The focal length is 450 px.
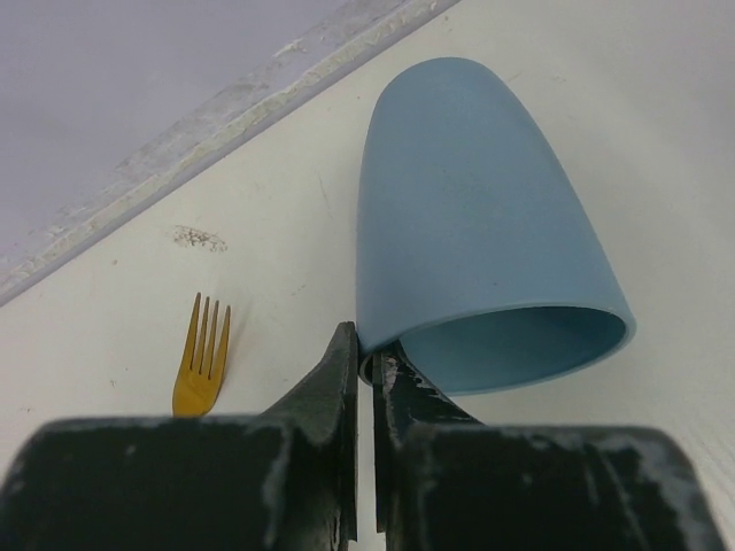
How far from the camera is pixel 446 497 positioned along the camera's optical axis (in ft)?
0.113

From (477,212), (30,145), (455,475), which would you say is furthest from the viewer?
(30,145)

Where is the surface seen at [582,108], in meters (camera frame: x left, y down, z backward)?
(-0.089, -0.071, -0.190)

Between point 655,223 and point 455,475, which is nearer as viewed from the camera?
point 455,475

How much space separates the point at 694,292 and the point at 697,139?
6.2cm

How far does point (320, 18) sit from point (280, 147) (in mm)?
62

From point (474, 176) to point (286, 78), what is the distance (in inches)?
5.59

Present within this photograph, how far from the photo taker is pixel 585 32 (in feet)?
0.653

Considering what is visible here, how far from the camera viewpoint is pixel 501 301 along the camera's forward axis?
101 mm

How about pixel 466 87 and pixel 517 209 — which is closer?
pixel 517 209

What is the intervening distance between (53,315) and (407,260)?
0.221 meters

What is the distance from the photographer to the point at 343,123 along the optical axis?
22.1 cm

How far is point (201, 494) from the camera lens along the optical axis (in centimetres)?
3.0

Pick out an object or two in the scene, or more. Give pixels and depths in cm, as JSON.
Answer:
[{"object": "yellow fork", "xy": [203, 362], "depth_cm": 20.5}]

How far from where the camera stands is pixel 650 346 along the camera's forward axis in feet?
0.523

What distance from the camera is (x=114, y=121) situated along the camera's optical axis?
20.0 cm

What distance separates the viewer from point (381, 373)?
100mm

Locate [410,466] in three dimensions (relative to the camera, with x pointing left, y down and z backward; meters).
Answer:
(-0.003, 0.018, -0.041)
